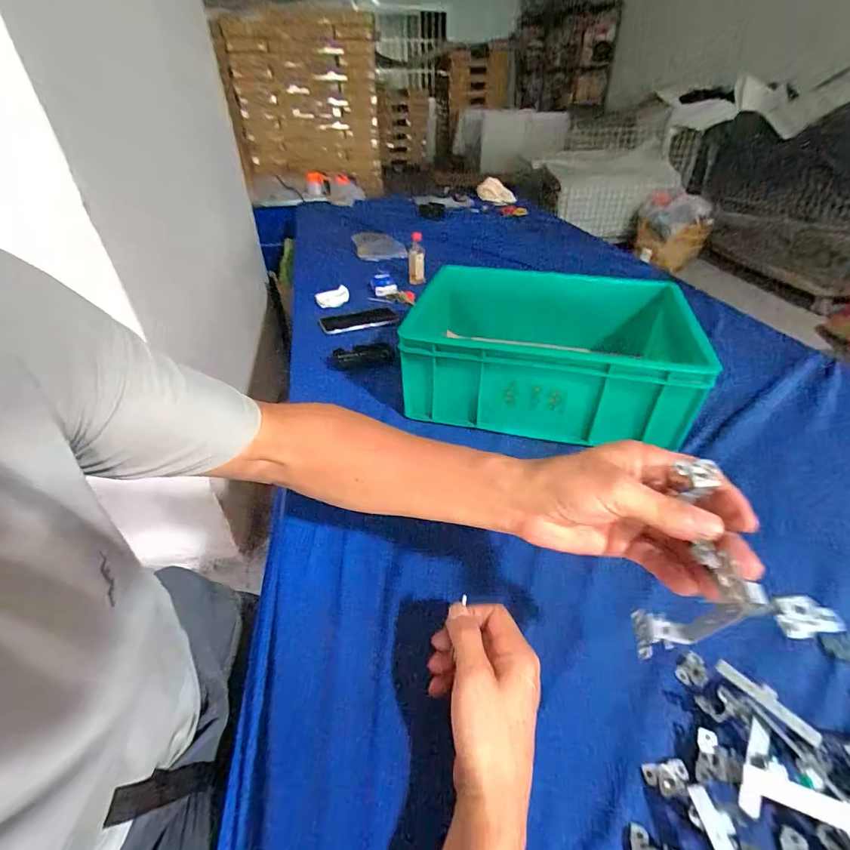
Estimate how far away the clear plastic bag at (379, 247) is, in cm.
130.2
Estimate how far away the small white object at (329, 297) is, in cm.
100.2
